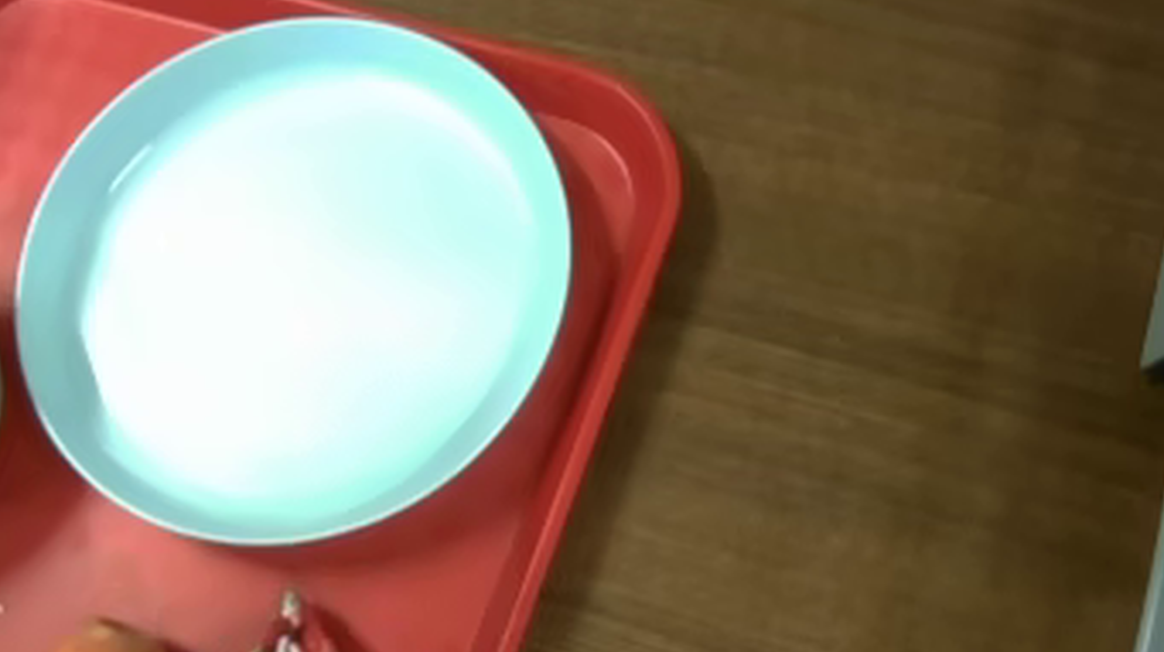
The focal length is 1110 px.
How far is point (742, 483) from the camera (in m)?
0.345
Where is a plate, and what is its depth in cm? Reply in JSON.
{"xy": [295, 267], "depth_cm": 37.7}
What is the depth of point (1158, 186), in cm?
35.3
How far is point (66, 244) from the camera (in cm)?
38.0
